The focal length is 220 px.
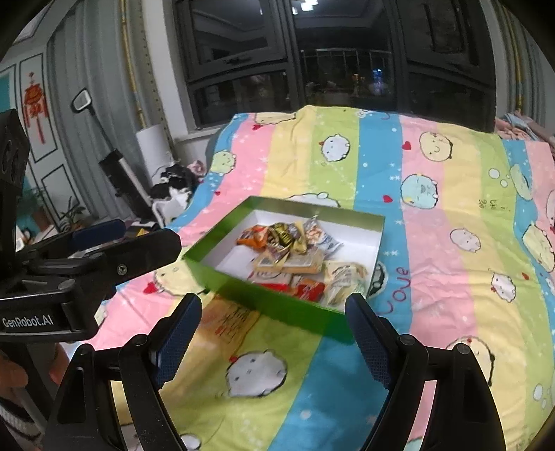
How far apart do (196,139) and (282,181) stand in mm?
893

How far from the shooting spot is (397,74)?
2.624ft

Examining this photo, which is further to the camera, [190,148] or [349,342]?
[190,148]

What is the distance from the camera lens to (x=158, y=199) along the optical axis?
2.128ft

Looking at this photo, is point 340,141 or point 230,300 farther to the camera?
point 340,141

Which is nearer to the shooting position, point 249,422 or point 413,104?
point 249,422

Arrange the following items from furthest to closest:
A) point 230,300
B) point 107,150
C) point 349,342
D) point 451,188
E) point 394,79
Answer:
point 107,150 > point 394,79 > point 451,188 > point 230,300 > point 349,342

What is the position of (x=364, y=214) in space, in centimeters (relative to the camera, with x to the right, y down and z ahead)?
(14.5, -2.0, 34.3)

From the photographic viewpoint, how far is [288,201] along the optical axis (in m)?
0.41

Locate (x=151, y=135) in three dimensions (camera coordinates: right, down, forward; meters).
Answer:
(-0.635, -0.466, 0.905)

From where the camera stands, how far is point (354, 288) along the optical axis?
26.1cm

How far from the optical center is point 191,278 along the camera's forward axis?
36.8 cm

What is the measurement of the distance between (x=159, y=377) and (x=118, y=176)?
137.1 cm

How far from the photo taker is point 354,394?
0.18 metres

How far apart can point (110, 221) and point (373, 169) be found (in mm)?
542

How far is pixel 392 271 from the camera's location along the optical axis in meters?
0.32

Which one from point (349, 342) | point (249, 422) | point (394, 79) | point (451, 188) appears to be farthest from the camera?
point (394, 79)

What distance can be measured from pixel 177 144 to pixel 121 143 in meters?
0.46

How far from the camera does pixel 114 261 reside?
0.07 meters

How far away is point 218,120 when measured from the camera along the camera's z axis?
1225 mm

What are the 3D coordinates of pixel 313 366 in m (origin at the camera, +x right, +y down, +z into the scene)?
(0.044, 0.167, 0.218)

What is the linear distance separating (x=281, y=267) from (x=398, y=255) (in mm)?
213

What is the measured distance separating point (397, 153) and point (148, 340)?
23.23 inches
